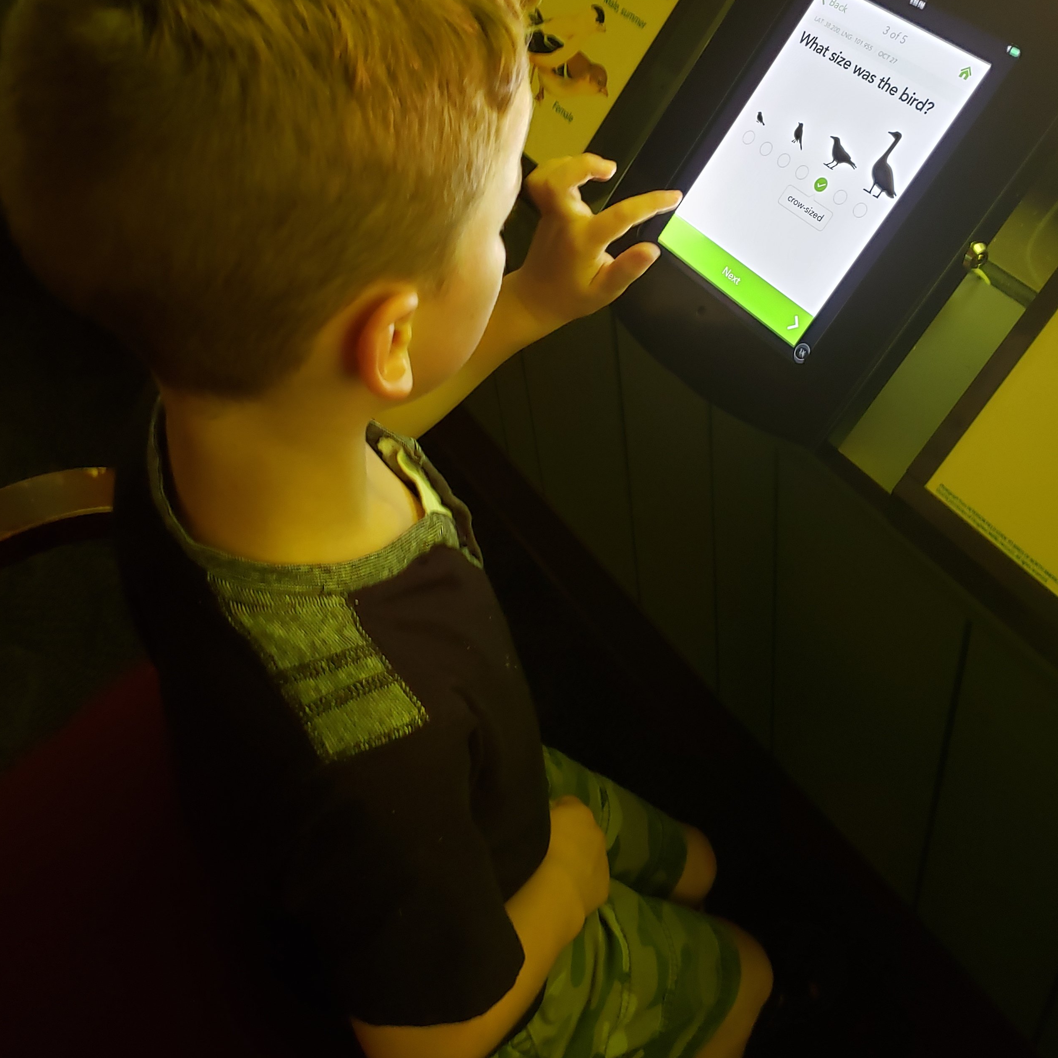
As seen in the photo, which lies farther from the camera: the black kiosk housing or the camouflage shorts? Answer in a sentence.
Between the black kiosk housing and the camouflage shorts, the object deeper in the scene is the camouflage shorts.

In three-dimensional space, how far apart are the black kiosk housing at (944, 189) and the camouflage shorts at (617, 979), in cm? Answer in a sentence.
Between the black kiosk housing at (944, 189) and the camouflage shorts at (617, 979), the distance is 42.2 cm.

